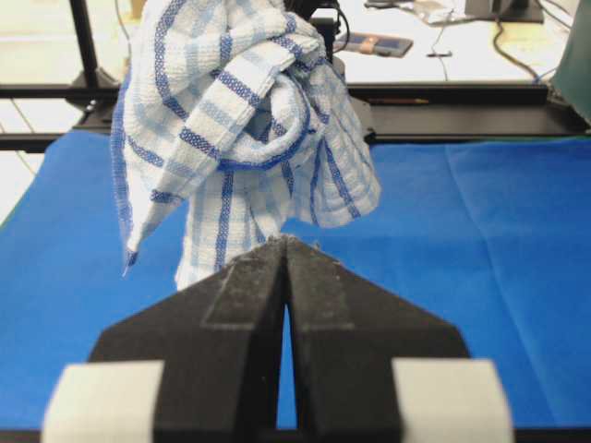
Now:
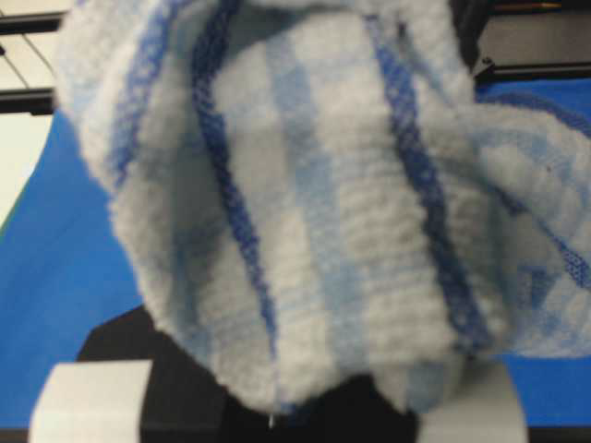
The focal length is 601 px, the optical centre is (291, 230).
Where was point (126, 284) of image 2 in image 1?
[100, 256]
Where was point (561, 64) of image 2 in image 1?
[423, 134]
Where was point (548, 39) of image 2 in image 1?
[417, 120]
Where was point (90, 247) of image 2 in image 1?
[74, 234]
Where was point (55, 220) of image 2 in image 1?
[46, 217]
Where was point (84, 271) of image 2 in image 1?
[69, 248]
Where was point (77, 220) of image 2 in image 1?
[63, 217]
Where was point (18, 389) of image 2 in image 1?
[18, 315]
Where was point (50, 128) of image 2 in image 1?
[42, 159]
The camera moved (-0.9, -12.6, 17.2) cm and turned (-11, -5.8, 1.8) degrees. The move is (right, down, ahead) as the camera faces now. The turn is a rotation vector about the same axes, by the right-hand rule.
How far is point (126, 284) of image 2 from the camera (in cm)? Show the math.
Match in image 1: (100, 256)
Lens distortion: small
Without the rotation = (100, 256) rotated by (11, 5.8, -1.8) degrees = (163, 146)
Shift in y = 146 - 284 = -138 px
Pixels from centre = 146 - 230 = -84 px
Depth = (focal length * move down - pixels from centre * move ahead) / shift = (601 * (-12.6) - (-84) * 17.2) / (-138) = (-7572.6 - (-1444.8)) / (-138) = -6127.8 / (-138) = 44.4 cm
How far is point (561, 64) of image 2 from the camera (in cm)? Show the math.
Match in image 1: (423, 134)
Lens distortion: small
Without the rotation = (423, 134) rotated by (11, 5.8, -1.8) degrees = (492, 0)
Shift in x = 492 - 561 = -69 px
Pixels from centre = 492 - 291 = 201 px
Depth = (focal length * move right - pixels from centre * move ahead) / shift = (601 * (-0.9) - 201 * 17.2) / (-69) = (-540.9 - 3457.2) / (-69) = -3998.1 / (-69) = 57.9 cm
